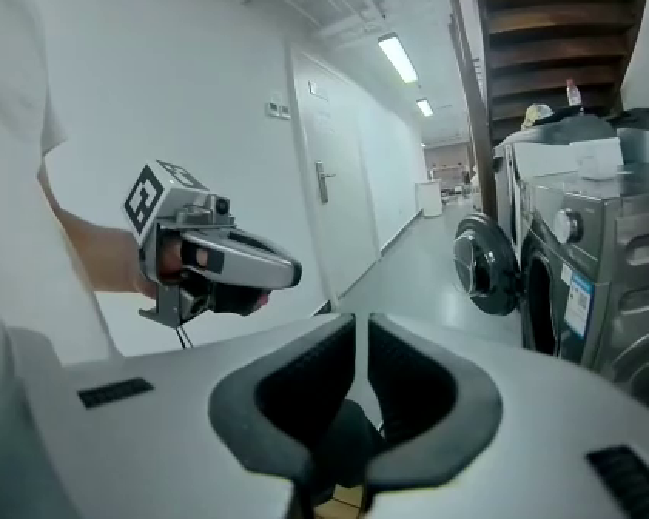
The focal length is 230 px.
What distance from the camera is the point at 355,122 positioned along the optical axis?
2.233 meters

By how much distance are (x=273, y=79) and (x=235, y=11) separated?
0.523 m

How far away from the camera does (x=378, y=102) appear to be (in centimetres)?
283.8

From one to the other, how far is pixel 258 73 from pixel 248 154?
569 millimetres

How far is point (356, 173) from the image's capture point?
2.261 m

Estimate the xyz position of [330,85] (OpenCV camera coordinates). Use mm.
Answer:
(3, -1640, 1821)

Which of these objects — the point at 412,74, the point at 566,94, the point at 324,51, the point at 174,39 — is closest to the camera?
the point at 174,39

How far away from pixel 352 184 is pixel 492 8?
1863 millimetres

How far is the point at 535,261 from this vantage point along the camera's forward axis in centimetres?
57.6

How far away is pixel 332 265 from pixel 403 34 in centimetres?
267.1

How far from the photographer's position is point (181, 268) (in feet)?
0.723

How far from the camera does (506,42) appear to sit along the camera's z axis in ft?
2.670

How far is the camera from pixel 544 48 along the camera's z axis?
27.82 inches

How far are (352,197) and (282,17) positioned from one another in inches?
67.51

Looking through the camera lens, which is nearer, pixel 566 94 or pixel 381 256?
pixel 566 94

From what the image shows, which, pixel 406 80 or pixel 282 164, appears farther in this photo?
pixel 406 80

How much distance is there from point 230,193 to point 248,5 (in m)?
1.318

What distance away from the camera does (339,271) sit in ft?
6.564

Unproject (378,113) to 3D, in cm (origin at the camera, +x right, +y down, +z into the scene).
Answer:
(72.5, -206.8, 279.7)

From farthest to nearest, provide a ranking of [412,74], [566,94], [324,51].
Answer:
[412,74], [324,51], [566,94]

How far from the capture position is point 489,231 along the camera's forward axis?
0.799 m

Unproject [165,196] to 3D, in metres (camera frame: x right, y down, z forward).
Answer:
(-0.138, -0.047, 0.182)
